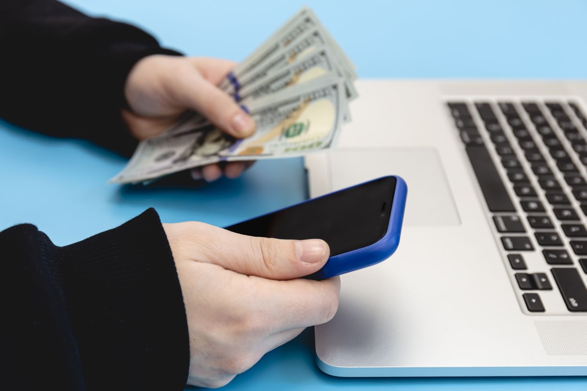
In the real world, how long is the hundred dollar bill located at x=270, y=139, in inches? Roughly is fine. Somewhere around 7 in.
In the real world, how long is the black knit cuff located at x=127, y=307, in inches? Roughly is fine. Somewhere around 3 in.
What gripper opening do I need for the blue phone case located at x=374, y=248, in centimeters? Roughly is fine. It measures about 6 cm.
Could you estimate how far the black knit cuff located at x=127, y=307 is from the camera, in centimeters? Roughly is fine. The black knit cuff located at x=127, y=307 sits about 36 cm away.
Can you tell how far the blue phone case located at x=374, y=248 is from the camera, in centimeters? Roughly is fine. Depth: 35 cm.
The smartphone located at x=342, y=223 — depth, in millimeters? I'd say 386 mm.
